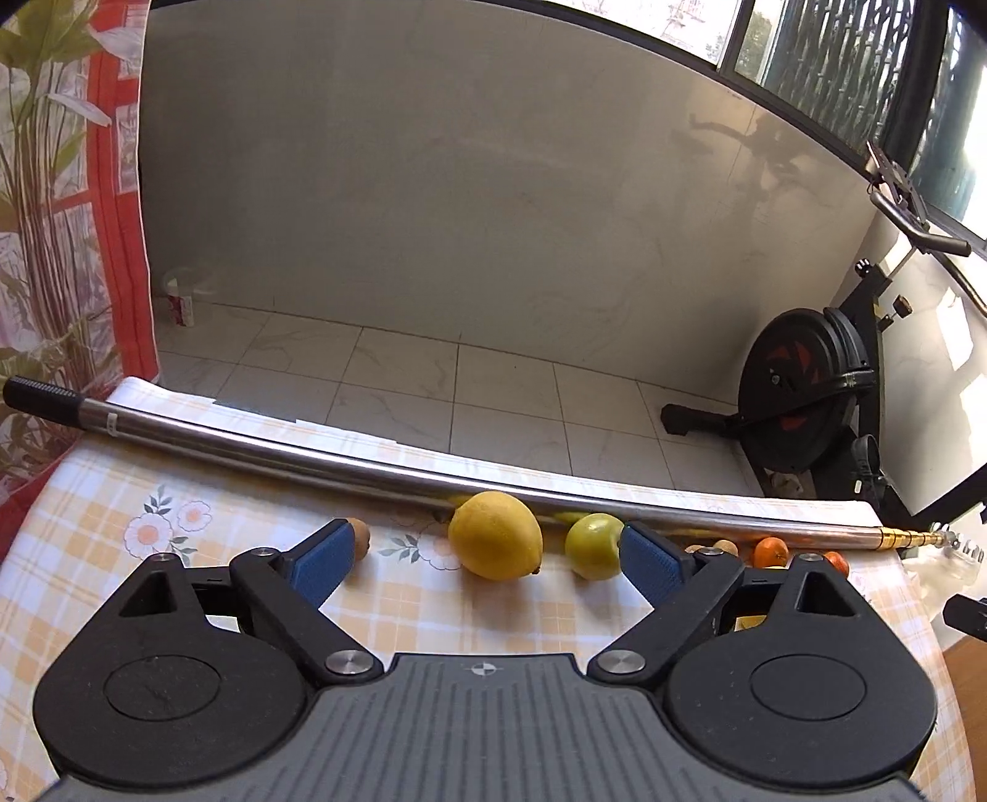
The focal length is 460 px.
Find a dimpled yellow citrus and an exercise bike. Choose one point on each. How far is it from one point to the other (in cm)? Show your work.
Dimpled yellow citrus: at (495, 535), depth ≈ 27.0 cm
Exercise bike: at (810, 380), depth ≈ 99.1 cm
Difference in the image plane ≈ 86.4 cm
Depth difference = 99.1 − 27.0 = 72.1 cm
Straight-line distance = √(difference in the image plane² + depth difference²) = √(86.4² + 72.1²) = 112.5 cm
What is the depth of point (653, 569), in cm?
11.6
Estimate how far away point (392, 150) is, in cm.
101.2
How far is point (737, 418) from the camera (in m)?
1.26
